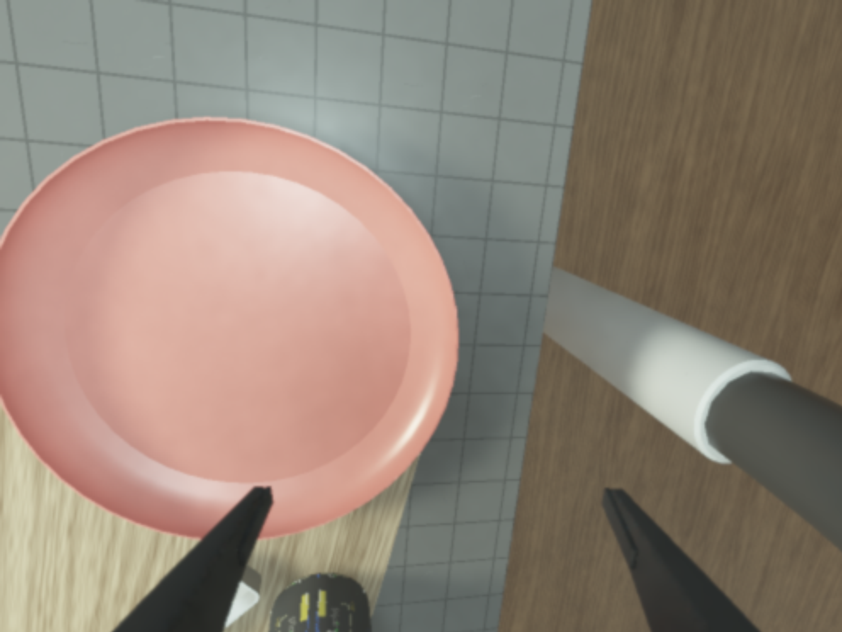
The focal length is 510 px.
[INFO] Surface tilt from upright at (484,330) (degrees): 90
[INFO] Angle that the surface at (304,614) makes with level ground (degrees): 90
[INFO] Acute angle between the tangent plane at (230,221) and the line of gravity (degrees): 90
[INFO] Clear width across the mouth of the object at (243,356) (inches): 9.9
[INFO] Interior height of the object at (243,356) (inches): 1.0
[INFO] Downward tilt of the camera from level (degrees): 71
